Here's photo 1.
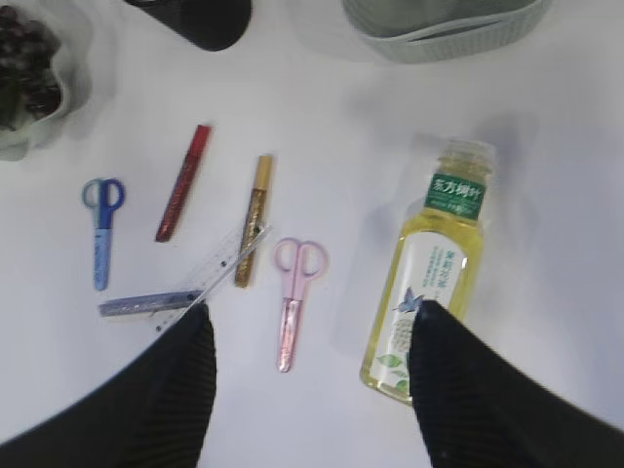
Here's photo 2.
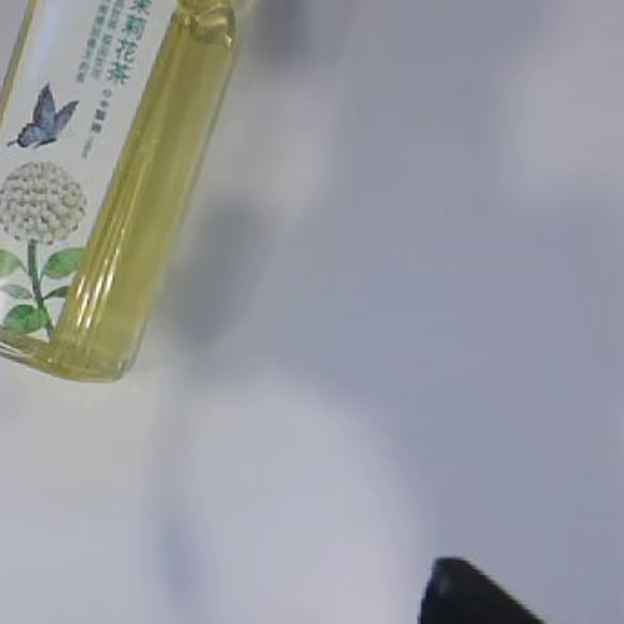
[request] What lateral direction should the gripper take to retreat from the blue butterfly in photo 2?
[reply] Right
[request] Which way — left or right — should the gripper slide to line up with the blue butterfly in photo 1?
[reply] Right
